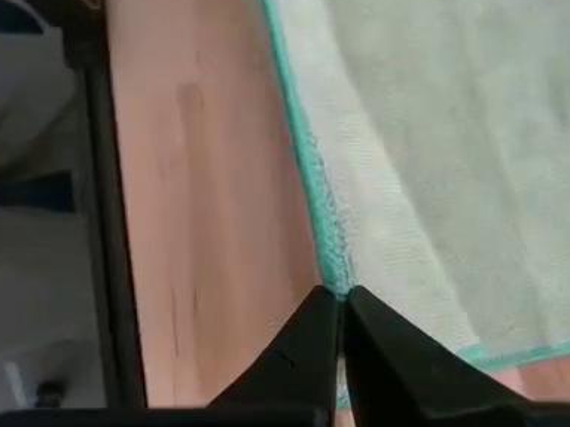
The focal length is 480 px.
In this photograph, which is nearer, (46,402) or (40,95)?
(40,95)

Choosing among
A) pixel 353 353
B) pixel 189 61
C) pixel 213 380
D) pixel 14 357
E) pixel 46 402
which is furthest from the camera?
pixel 46 402

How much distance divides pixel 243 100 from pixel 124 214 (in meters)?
0.088

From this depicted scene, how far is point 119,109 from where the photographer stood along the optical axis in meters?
0.269

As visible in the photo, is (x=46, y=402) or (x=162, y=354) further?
(x=46, y=402)

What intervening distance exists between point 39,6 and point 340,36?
6.16 inches

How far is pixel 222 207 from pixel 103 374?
0.104 meters

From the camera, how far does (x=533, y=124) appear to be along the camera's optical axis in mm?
243

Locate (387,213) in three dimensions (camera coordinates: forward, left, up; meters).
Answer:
(0.241, -0.052, 0.000)

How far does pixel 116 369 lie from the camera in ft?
0.798

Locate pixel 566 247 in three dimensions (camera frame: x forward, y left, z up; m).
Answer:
(0.230, -0.138, -0.017)

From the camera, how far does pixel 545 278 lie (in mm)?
229

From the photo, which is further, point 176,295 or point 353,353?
point 176,295

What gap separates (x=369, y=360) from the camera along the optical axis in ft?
0.249

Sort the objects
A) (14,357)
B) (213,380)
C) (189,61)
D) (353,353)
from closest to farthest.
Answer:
(353,353), (213,380), (189,61), (14,357)

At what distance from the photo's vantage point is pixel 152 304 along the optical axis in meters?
0.247

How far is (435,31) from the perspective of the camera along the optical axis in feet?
0.846

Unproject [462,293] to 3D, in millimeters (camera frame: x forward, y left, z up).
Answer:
(231, -87, -39)

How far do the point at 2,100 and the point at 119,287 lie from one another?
1.212ft

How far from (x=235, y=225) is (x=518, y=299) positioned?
14.4cm

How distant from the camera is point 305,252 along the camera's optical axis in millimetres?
242

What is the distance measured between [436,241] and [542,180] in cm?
6.2

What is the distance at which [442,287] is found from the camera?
232mm
